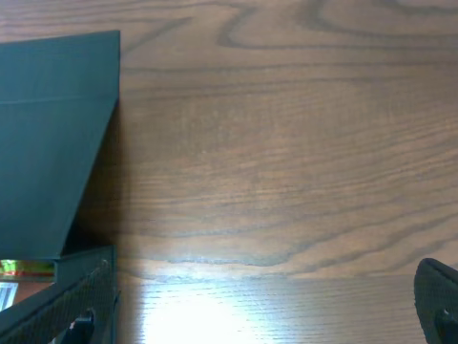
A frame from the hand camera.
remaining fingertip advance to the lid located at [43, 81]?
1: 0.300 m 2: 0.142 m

1

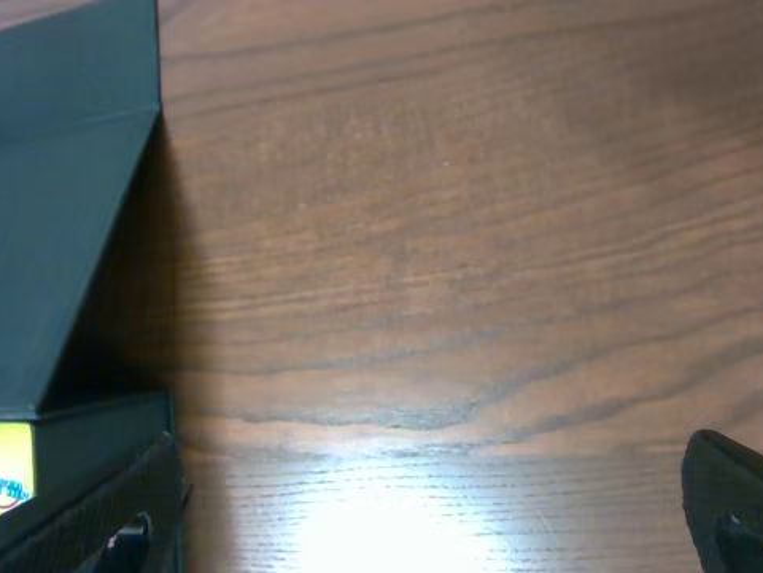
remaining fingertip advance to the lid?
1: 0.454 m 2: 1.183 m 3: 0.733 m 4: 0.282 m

4

